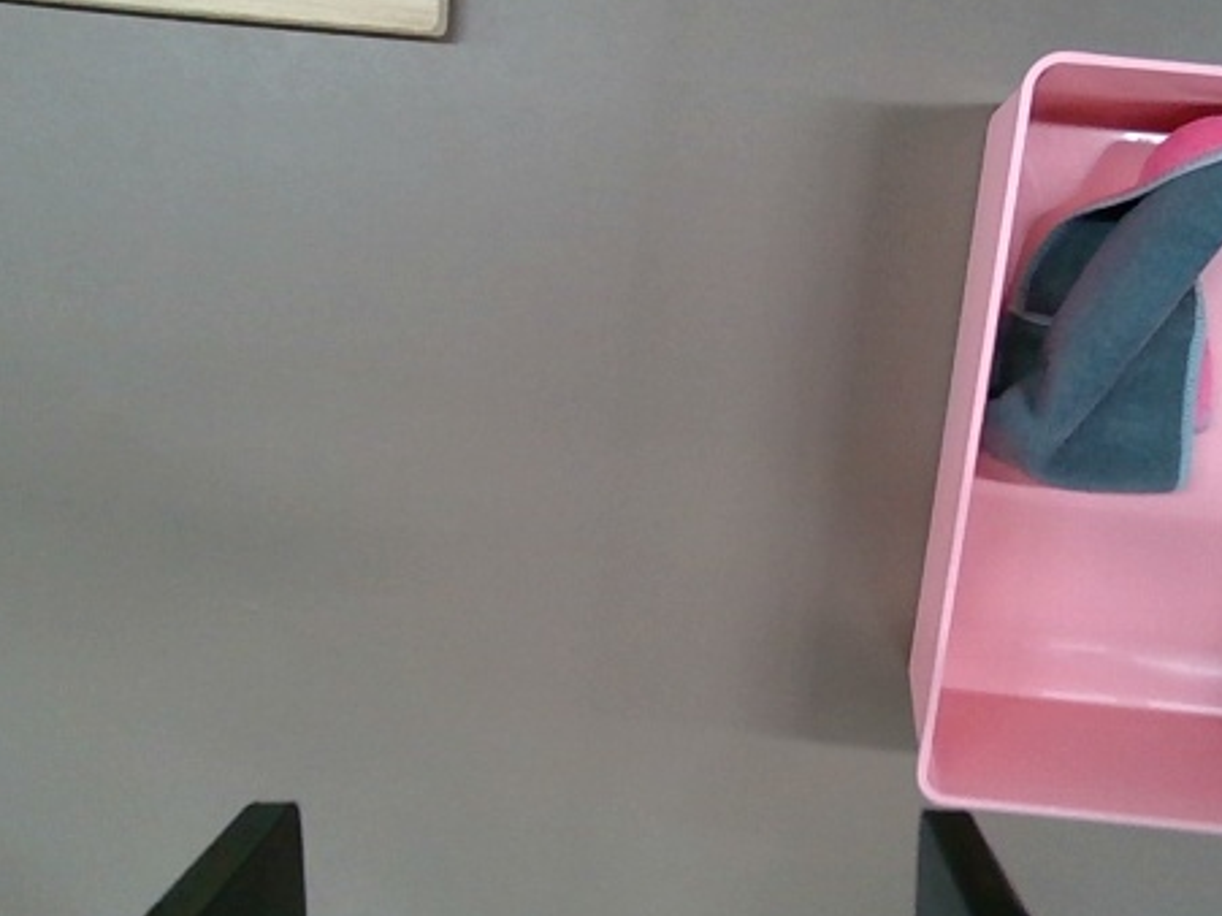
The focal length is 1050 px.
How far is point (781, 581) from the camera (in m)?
0.559
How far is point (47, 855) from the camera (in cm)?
62.8
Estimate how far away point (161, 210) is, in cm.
53.1
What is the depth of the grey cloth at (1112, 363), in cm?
47.5
